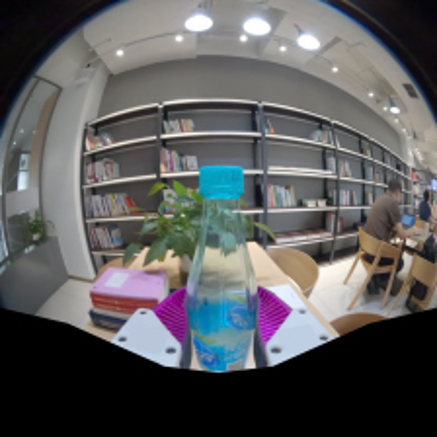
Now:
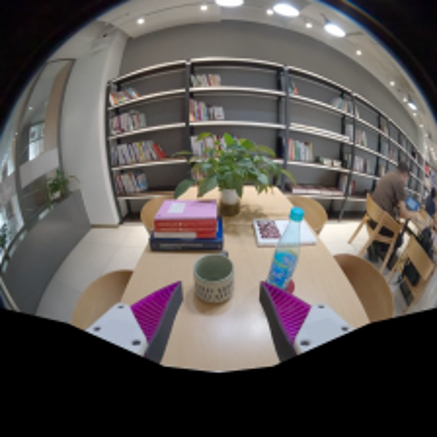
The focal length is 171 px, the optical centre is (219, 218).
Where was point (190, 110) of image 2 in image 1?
[161, 160]
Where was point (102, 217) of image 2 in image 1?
[78, 269]
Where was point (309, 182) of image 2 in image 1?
[293, 229]
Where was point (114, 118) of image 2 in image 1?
[89, 165]
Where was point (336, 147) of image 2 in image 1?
[319, 185]
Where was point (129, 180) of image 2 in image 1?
[104, 235]
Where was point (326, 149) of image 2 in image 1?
[309, 189]
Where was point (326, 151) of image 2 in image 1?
[309, 191]
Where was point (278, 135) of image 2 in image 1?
[255, 182]
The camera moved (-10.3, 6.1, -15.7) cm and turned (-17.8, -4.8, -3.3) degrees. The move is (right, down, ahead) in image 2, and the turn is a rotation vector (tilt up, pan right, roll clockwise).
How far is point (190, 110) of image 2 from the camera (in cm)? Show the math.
Same point in image 1: (161, 160)
Lens distortion: too large to triangulate
Depth: about 157.4 cm
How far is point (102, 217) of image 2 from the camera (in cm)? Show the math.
Same point in image 1: (78, 269)
Lens distortion: too large to triangulate
Depth: about 208.3 cm
